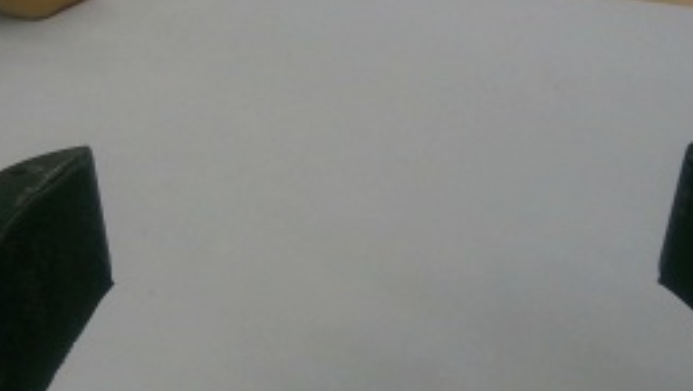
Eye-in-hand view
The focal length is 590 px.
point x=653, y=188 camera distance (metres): 0.221
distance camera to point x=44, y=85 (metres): 0.325
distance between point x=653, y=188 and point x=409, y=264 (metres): 0.099
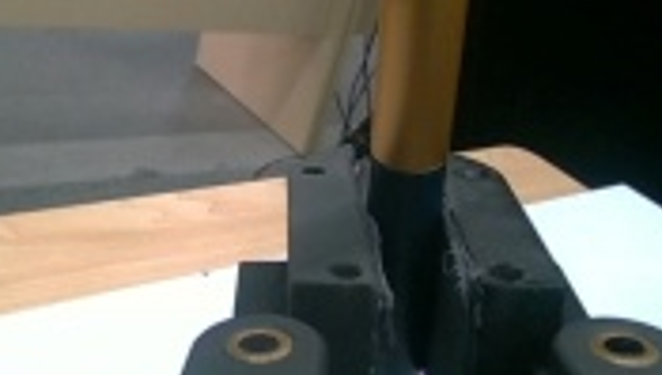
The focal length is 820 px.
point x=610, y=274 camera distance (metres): 0.525
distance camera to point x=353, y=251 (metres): 0.087
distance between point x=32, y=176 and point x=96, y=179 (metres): 0.137
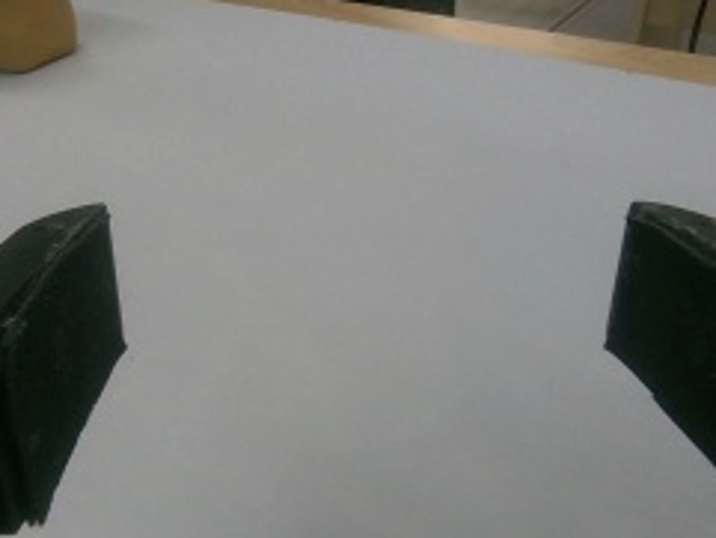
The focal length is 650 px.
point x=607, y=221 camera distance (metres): 0.261
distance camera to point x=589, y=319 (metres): 0.217
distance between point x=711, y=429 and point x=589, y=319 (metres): 0.133
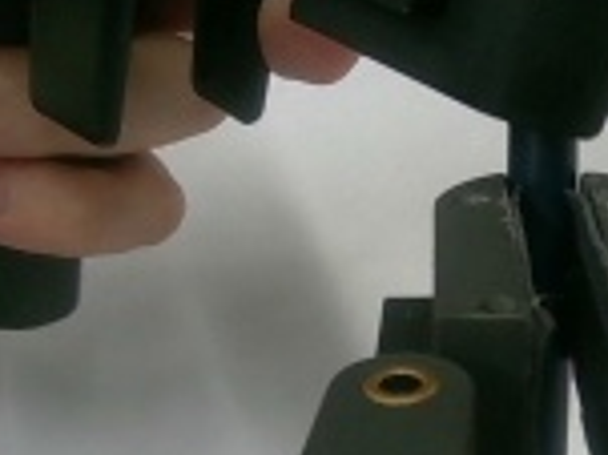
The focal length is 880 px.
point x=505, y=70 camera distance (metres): 0.088
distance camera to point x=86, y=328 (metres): 0.265
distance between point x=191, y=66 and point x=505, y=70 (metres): 0.091
